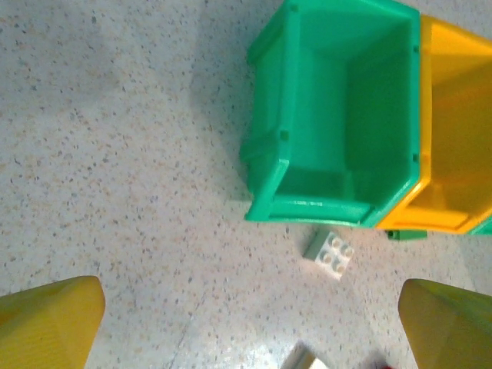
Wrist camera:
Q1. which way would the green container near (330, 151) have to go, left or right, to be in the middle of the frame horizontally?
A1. left

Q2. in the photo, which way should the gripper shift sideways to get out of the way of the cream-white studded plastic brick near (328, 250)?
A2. left

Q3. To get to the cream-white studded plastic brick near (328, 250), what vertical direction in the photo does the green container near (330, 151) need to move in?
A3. down

